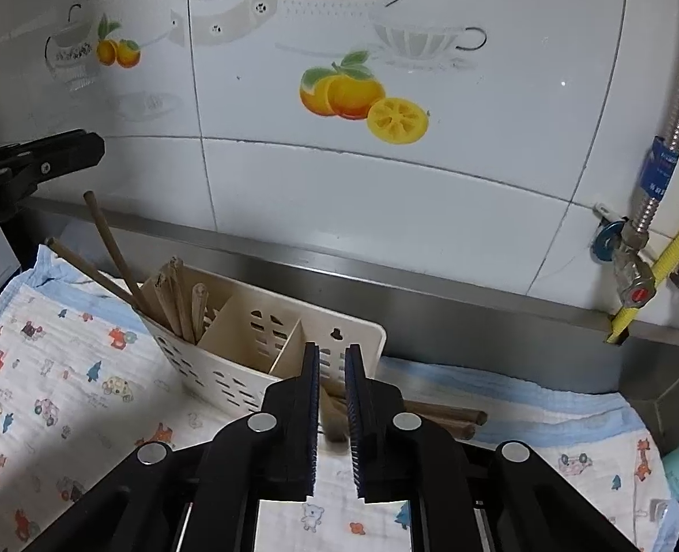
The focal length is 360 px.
**Question:** The spot at 546,99 or the spot at 381,481, which one's closer?
(A) the spot at 381,481
(B) the spot at 546,99
**Answer:** A

**Question:** Judge whether the spot at 529,525 lies more than 30 mm away from the camera.
(A) No
(B) Yes
**Answer:** B

**Question:** How far is the spot at 324,168 from where the picture was taken?
(A) 498 mm
(B) 287 mm
**Answer:** B

**Question:** State how much farther from the camera the spot at 290,238 is than the spot at 512,224.
(A) 75 mm
(B) 48 mm
**Answer:** A

**Question:** how far apart the spot at 324,168 and the spot at 529,525
(A) 153 mm
(B) 83 mm
(C) 281 mm
(D) 45 mm
**Answer:** C

**Question:** In this image, is the spot at 72,88 over 100 mm away from the camera?
(A) Yes
(B) No
**Answer:** A

**Question:** I'm wondering how far the spot at 290,238 is from the spot at 512,224.
(A) 991 mm
(B) 210 mm
(C) 457 mm
(D) 97 mm
**Answer:** B

**Question:** What is the Euclidean distance between the spot at 546,99 and the spot at 72,88?
(A) 467 mm
(B) 858 mm
(C) 138 mm
(D) 254 mm
**Answer:** A

